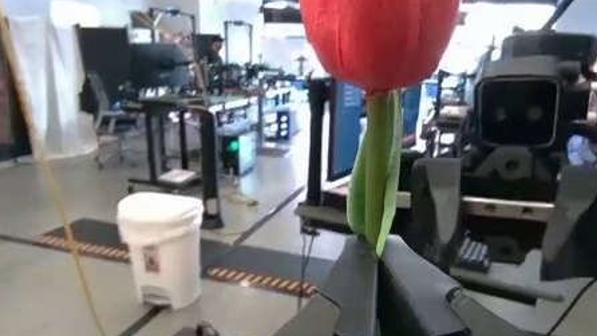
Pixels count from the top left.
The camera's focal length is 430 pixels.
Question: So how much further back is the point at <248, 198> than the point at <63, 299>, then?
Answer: 1.57 meters

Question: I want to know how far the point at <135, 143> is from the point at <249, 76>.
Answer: 1.54 meters

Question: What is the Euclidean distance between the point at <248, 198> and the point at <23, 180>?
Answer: 2.32 meters

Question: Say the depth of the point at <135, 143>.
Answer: 5.22 meters

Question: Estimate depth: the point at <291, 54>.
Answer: 5.65 meters

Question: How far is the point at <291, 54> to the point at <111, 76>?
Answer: 2.12 meters

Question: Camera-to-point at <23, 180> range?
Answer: 4.55 meters

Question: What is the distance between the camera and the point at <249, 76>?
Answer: 5.33 meters

